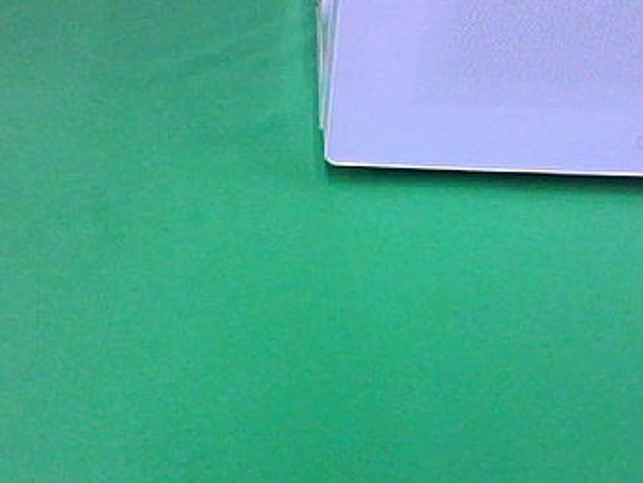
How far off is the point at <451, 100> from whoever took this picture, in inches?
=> 19.9 in
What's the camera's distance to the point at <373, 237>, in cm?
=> 51.5 cm
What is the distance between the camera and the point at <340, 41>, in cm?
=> 48.1 cm
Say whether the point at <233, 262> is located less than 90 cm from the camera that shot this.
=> Yes
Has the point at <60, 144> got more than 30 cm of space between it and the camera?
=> Yes
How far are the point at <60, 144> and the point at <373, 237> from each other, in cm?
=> 19.6 cm
